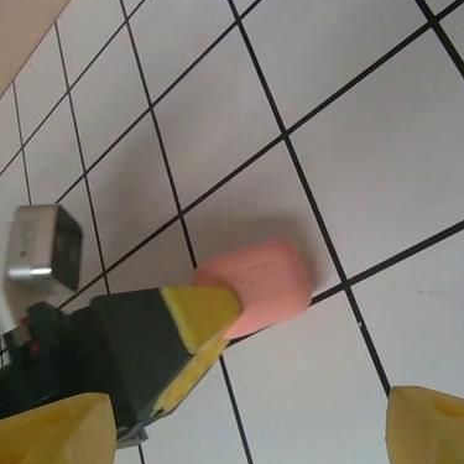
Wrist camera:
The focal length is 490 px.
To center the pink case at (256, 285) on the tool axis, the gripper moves 1 centimetre right and 6 centimetres down.
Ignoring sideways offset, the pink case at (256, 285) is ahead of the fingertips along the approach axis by 14 centimetres.
